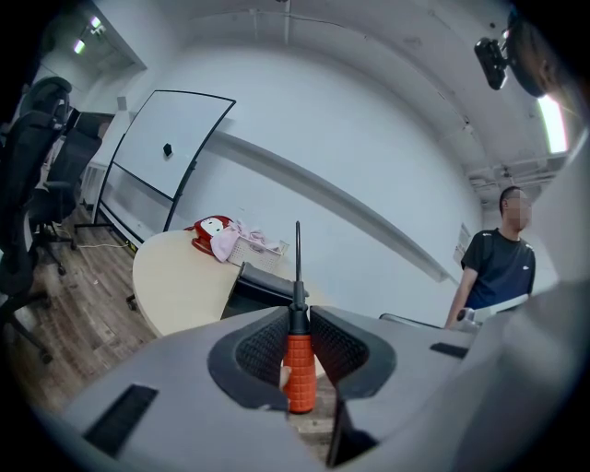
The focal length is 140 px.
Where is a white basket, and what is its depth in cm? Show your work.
Position in the image: (246, 251)
Opposite edges: (233, 247), (281, 257)
Span in pixels = √((281 - 233)² + (257 - 247)²) = 49 px
Physical span ≈ 22.5 cm
Depth = focal length × physical span / span in pixels = 140 × 22.5 / 49 = 64.3 cm
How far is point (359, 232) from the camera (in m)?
1.16
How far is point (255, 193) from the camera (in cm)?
109.0
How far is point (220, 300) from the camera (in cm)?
34.6
